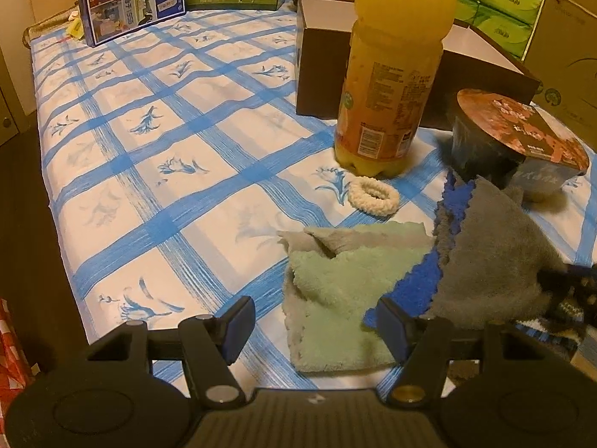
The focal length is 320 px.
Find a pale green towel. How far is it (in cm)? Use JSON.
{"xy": [342, 297], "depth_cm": 21.7}
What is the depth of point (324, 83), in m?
0.355
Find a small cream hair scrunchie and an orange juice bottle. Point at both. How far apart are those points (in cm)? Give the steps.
Small cream hair scrunchie: at (374, 196), depth ~ 31.8 cm
Orange juice bottle: at (393, 62), depth ~ 23.6 cm
Gap in the image plane ~ 10.8 cm
Depth gap = 31.8 - 23.6 = 8.2 cm
Straight-line distance = sqrt(gap in the image plane**2 + depth gap**2) = sqrt(10.8**2 + 8.2**2) = 13.6 cm
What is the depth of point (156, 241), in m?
0.256
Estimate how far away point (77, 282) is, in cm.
22.1
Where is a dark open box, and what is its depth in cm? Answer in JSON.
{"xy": [324, 66], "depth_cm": 33.6}
